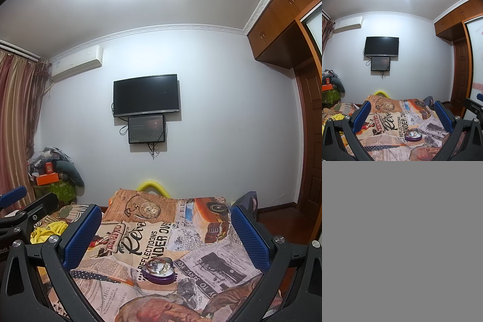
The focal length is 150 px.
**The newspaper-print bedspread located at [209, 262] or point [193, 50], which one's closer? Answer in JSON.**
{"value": "newspaper-print bedspread located at [209, 262]"}

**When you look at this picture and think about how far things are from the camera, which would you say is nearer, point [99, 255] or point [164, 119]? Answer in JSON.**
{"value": "point [99, 255]"}

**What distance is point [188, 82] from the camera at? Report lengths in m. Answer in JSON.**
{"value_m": 1.54}

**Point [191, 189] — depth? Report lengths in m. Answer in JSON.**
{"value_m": 1.69}

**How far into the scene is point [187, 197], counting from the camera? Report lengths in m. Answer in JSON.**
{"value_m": 1.71}

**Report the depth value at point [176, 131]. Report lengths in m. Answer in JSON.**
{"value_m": 1.62}

